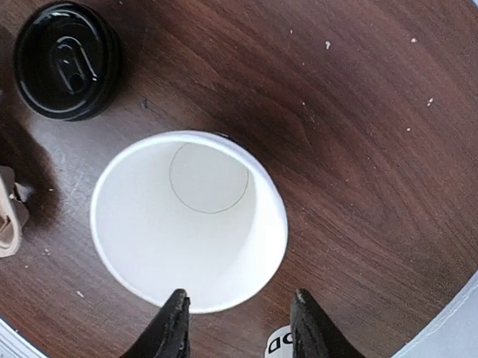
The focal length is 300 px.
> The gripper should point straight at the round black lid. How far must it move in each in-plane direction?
Left: 13.3 cm, up: 7.7 cm.
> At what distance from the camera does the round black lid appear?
~19.7 cm.
